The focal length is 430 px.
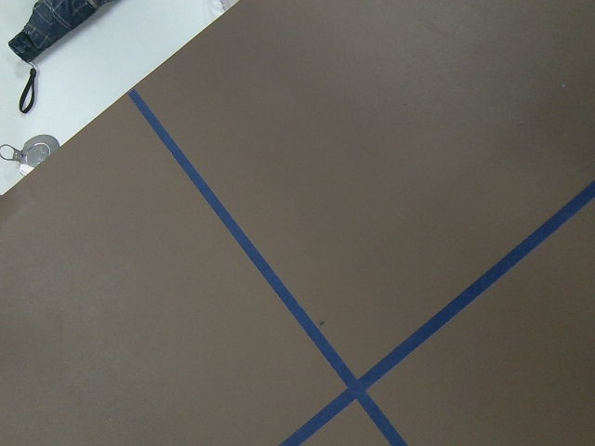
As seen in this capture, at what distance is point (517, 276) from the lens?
354 millimetres

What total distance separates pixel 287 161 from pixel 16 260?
12.40 inches

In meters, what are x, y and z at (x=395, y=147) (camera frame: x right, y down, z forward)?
(0.093, -0.073, 0.408)

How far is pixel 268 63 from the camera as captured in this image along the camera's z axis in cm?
46.6

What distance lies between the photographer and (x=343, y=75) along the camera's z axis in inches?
17.39

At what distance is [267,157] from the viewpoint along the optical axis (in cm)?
43.5

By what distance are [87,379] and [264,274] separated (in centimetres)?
19.8

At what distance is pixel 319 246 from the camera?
0.397 m

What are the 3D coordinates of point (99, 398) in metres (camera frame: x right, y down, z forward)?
(-0.185, 0.162, 0.403)

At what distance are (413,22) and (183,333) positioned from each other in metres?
0.383

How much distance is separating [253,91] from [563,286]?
34.3 cm

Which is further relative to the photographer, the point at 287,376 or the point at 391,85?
the point at 391,85

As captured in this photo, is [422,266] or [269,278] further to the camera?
[269,278]

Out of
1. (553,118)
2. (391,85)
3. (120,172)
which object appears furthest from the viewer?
(120,172)

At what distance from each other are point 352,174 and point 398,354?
0.167 meters

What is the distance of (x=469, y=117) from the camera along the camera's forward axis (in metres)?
0.400

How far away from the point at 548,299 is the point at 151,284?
354 mm

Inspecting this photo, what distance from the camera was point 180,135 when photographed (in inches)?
18.32

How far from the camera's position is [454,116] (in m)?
0.404

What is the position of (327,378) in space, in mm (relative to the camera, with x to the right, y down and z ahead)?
(25, 130, 364)

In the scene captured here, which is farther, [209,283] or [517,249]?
[209,283]

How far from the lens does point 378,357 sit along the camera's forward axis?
1.180 ft

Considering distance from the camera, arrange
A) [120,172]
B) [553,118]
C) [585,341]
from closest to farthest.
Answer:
[585,341]
[553,118]
[120,172]
